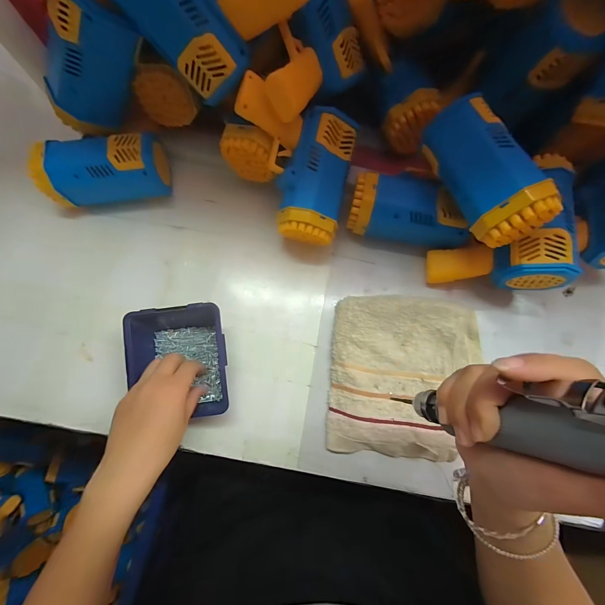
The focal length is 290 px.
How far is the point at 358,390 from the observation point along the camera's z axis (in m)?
0.345

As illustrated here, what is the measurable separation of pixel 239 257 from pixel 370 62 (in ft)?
0.976

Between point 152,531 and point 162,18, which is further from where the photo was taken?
point 152,531

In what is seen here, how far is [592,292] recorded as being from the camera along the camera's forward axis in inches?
15.57

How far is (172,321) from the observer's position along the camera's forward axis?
37.0cm

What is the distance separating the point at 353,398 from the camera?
1.126 feet

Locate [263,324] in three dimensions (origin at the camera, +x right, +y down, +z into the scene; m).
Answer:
(-0.051, 0.028, 0.381)

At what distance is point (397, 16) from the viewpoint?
0.323 metres

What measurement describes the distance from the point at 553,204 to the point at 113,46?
0.470 meters

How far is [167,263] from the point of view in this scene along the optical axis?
0.407 m

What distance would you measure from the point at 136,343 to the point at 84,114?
286mm

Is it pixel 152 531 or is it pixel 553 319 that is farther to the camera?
pixel 152 531

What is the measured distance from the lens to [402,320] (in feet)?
1.182

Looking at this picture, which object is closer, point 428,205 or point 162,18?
point 162,18

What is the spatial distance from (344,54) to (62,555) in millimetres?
546

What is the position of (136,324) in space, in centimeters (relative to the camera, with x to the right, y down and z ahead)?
(-19.5, 2.6, 33.8)

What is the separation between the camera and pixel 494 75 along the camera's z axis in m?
0.351

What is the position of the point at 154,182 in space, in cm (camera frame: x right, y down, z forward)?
(-19.8, -16.1, 38.6)

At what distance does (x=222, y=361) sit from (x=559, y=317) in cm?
44.9

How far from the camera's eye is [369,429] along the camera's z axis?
0.328 metres

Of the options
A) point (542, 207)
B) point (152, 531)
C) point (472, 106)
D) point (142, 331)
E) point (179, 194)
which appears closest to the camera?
point (542, 207)

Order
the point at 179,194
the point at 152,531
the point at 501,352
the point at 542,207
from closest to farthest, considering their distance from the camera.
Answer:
the point at 542,207 < the point at 501,352 < the point at 179,194 < the point at 152,531

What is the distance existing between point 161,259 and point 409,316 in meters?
0.345
